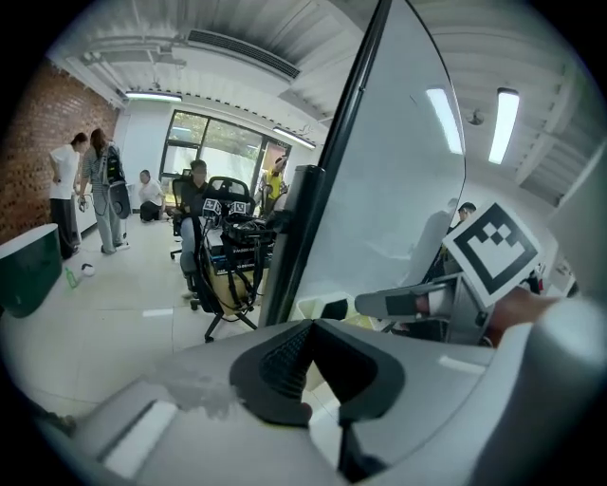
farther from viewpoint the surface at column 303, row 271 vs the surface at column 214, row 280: The surface at column 214, row 280.
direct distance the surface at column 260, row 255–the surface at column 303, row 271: 63.4cm.
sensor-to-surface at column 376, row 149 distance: 16.2cm.
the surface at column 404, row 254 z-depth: 37.9cm.
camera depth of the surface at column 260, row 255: 76.6cm.
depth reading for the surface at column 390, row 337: 6.3cm.
